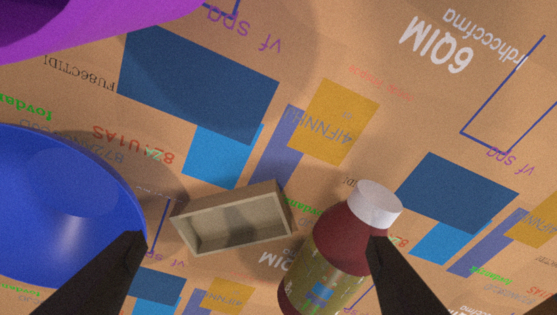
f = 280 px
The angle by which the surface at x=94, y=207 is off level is 0°.
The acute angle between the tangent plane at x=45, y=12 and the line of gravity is 0°.
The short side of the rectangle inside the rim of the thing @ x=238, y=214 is 4cm.
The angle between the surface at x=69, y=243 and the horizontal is 44°.
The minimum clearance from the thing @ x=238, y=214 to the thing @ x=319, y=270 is 1cm.
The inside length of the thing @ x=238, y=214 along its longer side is 7cm.
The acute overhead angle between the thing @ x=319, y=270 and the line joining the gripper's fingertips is 70°.
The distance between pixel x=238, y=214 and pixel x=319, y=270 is 7cm.
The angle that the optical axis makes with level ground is 60°.
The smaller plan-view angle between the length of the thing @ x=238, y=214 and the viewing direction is 74°.
